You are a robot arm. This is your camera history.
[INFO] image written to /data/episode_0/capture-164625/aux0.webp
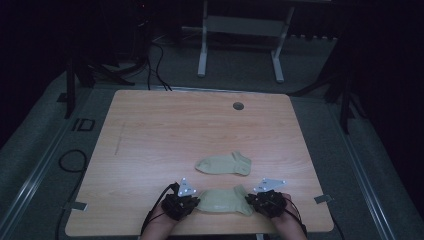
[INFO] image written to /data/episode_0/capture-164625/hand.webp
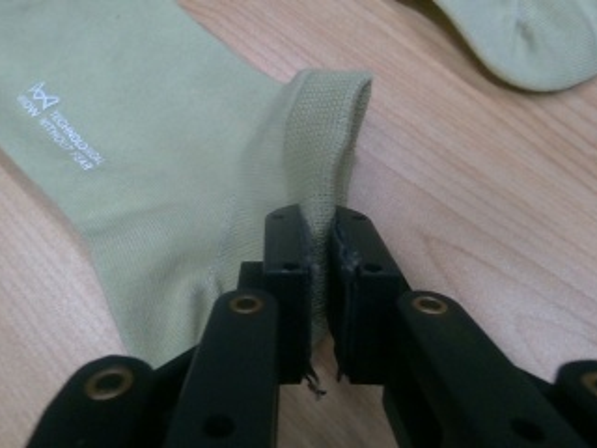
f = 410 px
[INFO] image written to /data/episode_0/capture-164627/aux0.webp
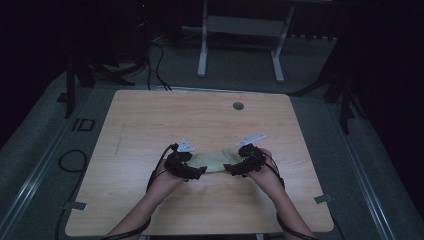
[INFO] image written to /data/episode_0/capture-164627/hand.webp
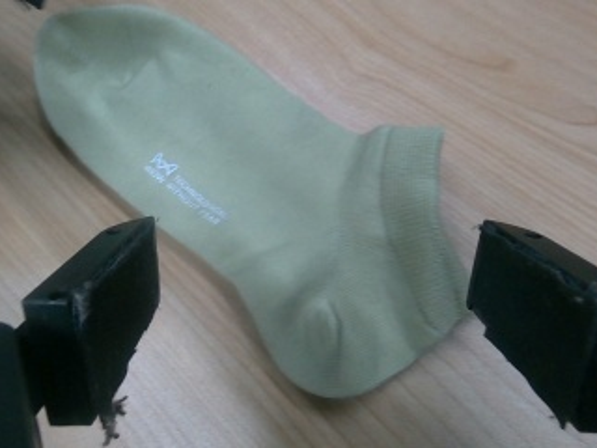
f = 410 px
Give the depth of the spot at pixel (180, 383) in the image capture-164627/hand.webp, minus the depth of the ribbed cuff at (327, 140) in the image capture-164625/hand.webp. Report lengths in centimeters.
4.0 centimeters

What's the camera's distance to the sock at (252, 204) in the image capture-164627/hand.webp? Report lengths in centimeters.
16.1 centimeters

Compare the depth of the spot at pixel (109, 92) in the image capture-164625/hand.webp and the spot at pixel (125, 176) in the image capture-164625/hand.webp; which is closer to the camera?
the spot at pixel (125, 176) in the image capture-164625/hand.webp

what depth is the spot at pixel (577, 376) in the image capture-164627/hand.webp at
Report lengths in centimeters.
7.0 centimeters

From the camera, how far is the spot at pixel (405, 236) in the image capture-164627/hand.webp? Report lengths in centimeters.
14.2 centimeters

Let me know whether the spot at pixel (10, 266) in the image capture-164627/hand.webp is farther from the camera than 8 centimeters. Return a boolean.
true

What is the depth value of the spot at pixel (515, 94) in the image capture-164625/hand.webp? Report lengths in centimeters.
13.6 centimeters

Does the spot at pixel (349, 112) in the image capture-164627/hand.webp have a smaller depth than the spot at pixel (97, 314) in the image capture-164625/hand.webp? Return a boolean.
false

